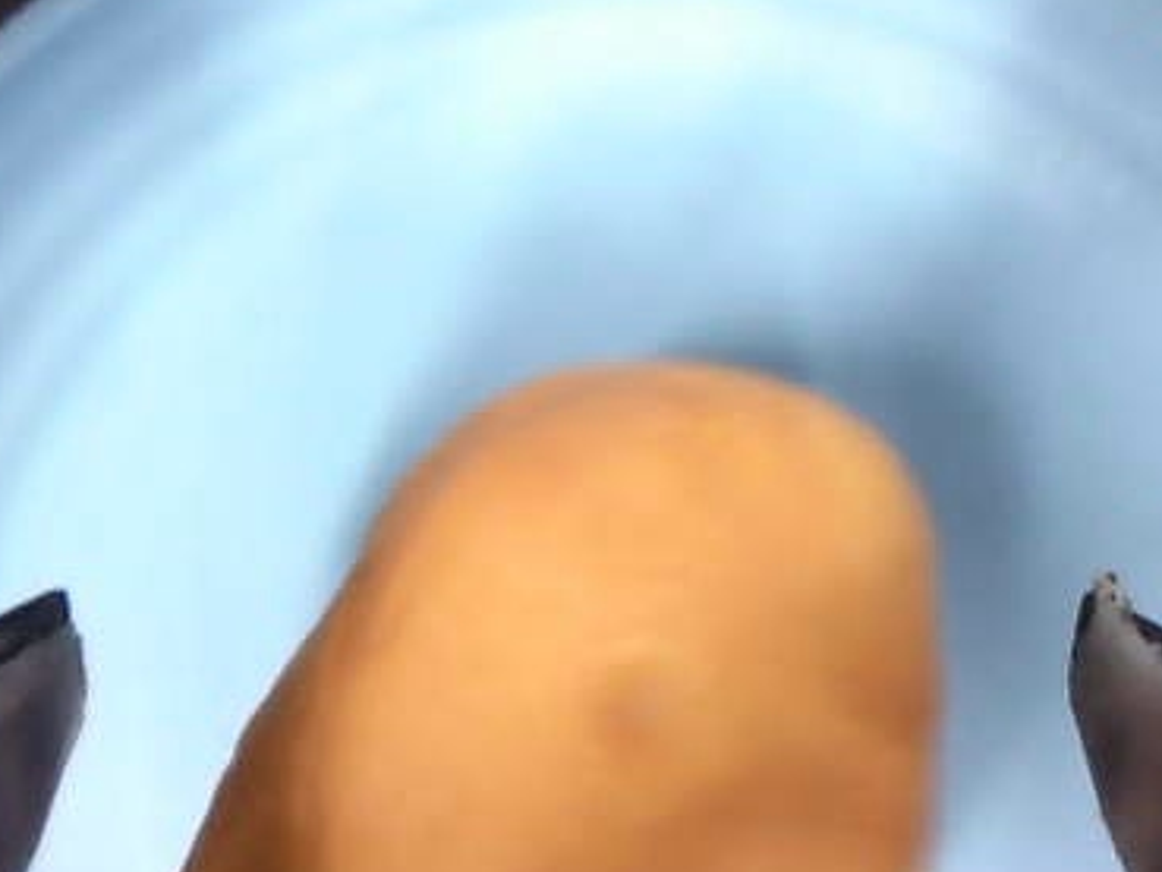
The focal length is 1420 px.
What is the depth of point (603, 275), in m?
0.174
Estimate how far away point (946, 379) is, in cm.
16.8
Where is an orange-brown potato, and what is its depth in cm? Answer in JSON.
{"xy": [596, 731], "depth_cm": 11.1}
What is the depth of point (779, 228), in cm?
17.3
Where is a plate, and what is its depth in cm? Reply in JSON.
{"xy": [470, 102], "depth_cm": 17.6}
